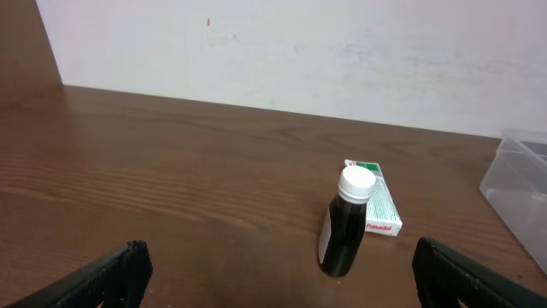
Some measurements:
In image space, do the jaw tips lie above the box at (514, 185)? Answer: no
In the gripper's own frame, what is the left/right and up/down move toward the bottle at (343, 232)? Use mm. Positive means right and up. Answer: [61, -100]
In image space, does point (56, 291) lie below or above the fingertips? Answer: below
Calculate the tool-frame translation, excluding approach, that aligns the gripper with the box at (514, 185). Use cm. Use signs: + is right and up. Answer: [31.8, -12.6]
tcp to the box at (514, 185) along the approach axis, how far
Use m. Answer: 0.241
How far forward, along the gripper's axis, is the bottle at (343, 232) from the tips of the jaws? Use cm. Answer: 12.3
